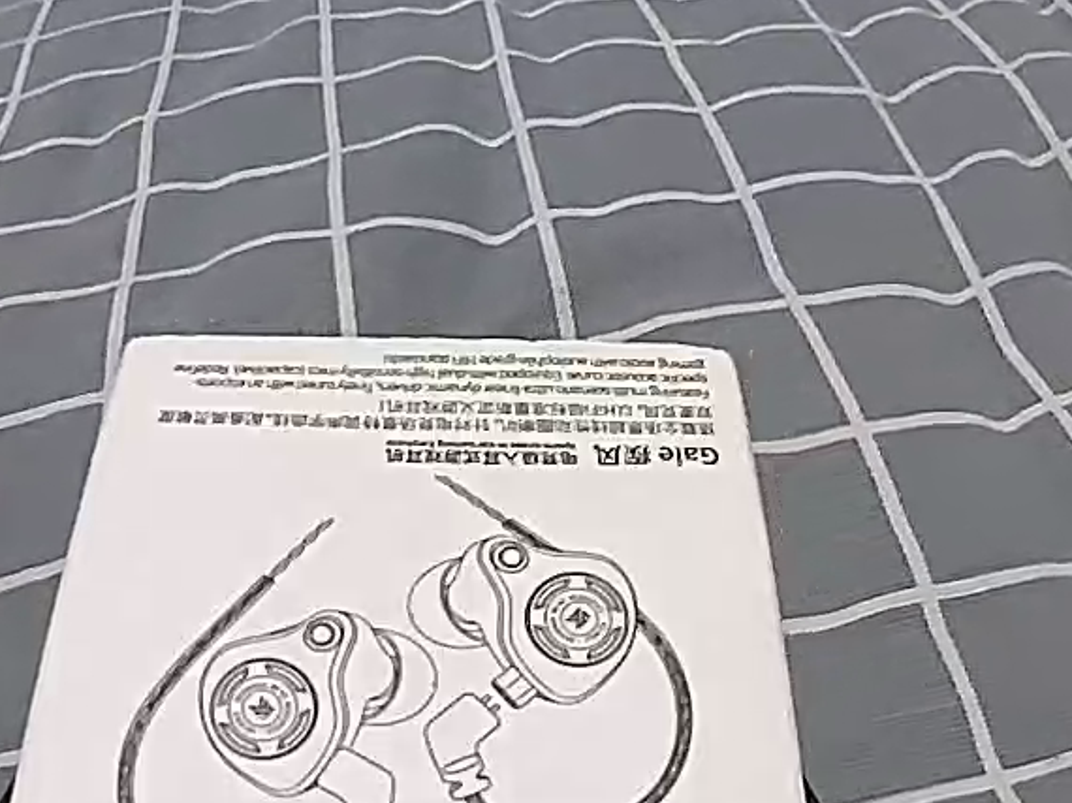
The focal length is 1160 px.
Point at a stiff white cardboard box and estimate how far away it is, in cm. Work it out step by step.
Location: (410, 659)
Endpoints: (33, 689), (789, 699)
Apparent span = √((789 − 33)² + (699 − 689)²) = 756 px
True span ≈ 6.8 cm
Distance from the camera = focal length × true span / apparent span = 1160 × 6.8 / 756 = 10.4 cm
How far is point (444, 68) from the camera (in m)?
0.31
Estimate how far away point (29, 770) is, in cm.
9.6
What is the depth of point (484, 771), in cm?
9.6
